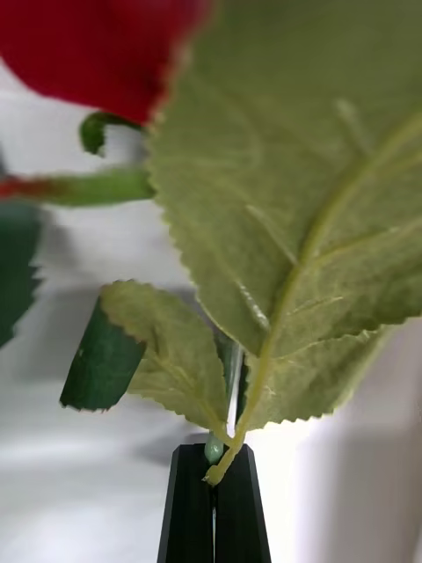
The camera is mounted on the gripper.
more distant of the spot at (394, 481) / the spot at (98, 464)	The spot at (394, 481)
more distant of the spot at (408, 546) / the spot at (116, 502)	The spot at (408, 546)
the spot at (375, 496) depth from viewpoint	12.8 cm
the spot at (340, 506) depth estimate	12.7 cm
